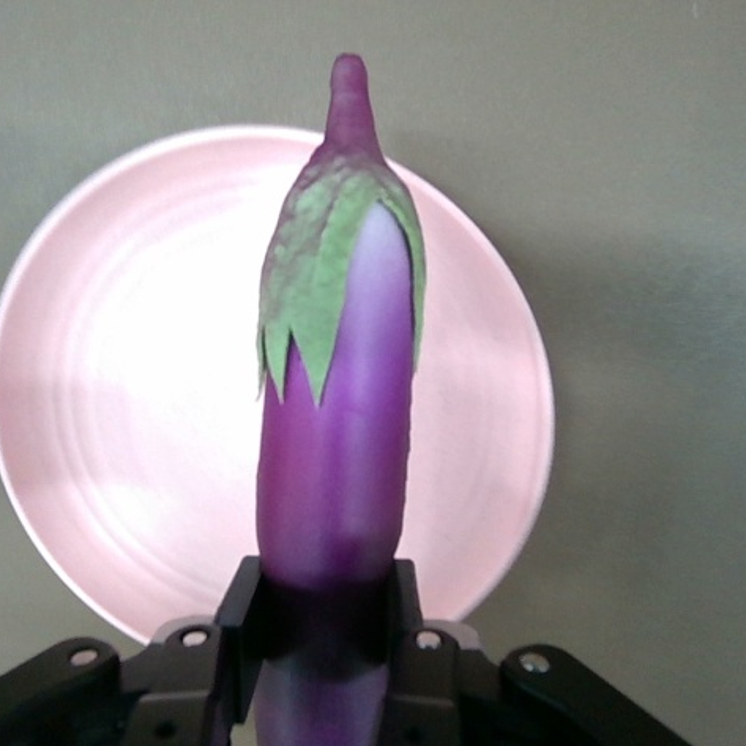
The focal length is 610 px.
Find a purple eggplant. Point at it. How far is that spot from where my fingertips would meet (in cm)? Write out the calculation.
Where the fingertips would meet: pixel (326, 616), depth ~ 16.4 cm
Purple eggplant: pixel (344, 275), depth ~ 11.4 cm
Forward = object depth - fingertip depth = 11.4 - 16.4 = -5.0 cm
Right of the fingertips ~ 0.7 cm
Down from the fingertips ~ -8.3 cm
Total distance = sqrt(forward**2 + right**2 + down**2) = sqrt((-5.0)**2 + 0.7**2 + (-8.3)**2) = 9.7 cm
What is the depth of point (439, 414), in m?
0.228
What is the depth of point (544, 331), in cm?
22.6
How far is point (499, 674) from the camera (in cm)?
11.2
